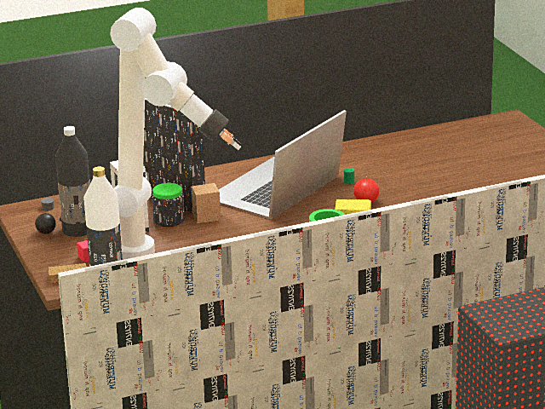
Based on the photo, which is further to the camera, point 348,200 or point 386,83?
point 386,83

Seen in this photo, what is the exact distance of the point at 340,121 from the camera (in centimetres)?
473.9

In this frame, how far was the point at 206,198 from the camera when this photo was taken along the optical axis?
15.009 ft

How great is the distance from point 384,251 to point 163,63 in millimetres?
760

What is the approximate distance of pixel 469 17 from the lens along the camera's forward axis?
209.24 inches

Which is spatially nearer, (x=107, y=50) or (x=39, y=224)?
(x=39, y=224)

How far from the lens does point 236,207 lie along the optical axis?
15.316ft

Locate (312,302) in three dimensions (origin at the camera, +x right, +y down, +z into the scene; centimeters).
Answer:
(10.4, 25.7, 425.0)

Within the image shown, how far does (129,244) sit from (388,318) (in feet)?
2.384

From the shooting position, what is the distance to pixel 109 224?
13.880 feet

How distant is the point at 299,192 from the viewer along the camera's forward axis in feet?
15.387

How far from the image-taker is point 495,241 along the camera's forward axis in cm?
439.5

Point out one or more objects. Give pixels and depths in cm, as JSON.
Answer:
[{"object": "laptop", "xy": [290, 172], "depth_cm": 460.2}, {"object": "jar", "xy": [168, 204], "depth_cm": 455.1}]

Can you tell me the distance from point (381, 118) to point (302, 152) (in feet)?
2.589

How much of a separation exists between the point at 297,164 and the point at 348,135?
0.735m

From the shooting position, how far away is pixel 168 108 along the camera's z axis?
456.9 centimetres

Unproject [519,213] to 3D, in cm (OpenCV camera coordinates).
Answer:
(66.6, 2.4, 438.7)

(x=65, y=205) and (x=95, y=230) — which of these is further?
(x=65, y=205)
